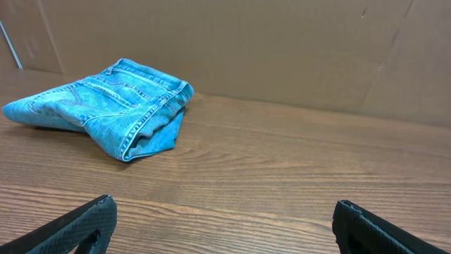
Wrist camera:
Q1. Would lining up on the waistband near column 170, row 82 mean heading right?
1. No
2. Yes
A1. 1.

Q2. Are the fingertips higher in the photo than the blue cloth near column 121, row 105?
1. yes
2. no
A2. 2.

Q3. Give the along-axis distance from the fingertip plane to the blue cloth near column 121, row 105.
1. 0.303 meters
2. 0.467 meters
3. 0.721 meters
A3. 1.

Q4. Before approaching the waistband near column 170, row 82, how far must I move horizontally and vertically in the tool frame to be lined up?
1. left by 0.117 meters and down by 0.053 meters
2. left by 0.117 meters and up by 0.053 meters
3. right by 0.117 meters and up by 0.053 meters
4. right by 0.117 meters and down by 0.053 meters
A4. 1.

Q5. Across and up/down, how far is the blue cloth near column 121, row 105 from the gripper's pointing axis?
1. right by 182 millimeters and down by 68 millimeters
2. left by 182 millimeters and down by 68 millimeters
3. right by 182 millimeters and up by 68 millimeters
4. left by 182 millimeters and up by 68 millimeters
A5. 2.

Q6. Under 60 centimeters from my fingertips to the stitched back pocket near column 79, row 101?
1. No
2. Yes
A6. 2.

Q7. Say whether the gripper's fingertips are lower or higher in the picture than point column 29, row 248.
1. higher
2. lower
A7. 1.

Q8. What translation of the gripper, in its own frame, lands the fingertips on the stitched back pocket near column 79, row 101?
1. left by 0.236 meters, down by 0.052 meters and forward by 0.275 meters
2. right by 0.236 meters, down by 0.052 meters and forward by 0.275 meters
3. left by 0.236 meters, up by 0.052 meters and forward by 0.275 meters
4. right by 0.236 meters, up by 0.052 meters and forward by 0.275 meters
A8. 1.

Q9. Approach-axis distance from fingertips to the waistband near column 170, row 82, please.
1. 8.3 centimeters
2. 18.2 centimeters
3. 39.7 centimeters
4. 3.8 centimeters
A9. 3.

